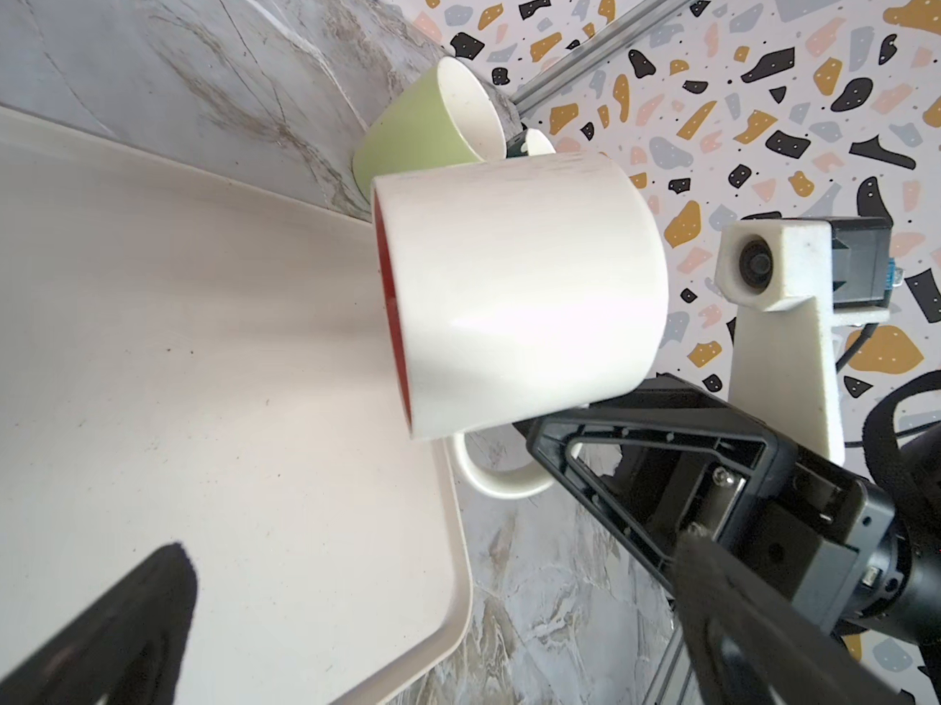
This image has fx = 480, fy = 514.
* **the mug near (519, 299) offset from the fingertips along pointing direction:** 5cm
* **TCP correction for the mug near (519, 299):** 2cm right and 3cm up
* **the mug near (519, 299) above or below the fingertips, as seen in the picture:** above
